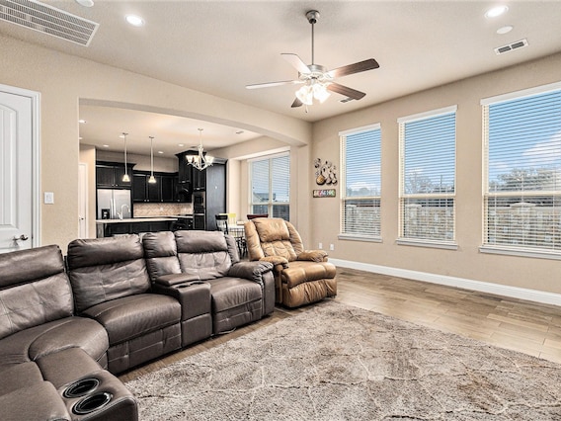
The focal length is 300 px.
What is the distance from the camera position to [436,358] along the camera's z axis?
2.45m

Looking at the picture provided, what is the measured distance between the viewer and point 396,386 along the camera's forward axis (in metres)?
2.08

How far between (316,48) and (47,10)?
8.62ft

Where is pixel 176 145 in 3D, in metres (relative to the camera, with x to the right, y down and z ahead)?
(-3.02, -1.88, 8.80)

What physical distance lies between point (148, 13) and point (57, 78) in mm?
1501

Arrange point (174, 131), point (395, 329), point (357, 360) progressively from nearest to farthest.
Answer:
point (357, 360) → point (395, 329) → point (174, 131)

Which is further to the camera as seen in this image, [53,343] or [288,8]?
[288,8]

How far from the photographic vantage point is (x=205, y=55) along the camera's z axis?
3.67 m

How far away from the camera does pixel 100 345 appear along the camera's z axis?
1984 mm

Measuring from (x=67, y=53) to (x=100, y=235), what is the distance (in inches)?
194

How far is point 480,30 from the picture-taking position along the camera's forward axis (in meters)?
3.13

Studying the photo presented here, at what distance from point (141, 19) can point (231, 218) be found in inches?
217

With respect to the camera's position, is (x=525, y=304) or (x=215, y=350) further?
(x=525, y=304)

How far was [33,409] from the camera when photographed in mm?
1092

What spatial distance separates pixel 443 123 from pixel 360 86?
1459 millimetres

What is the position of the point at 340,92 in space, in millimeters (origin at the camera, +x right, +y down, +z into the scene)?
(648, -1279, 3263)

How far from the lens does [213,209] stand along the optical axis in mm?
8942

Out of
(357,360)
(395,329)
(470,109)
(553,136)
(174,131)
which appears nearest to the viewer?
(357,360)

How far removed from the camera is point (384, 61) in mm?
3834

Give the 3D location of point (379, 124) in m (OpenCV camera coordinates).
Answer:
(1.81, -1.58, 5.49)

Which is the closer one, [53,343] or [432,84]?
[53,343]

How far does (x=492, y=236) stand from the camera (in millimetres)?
4247

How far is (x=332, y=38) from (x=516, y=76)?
8.68ft
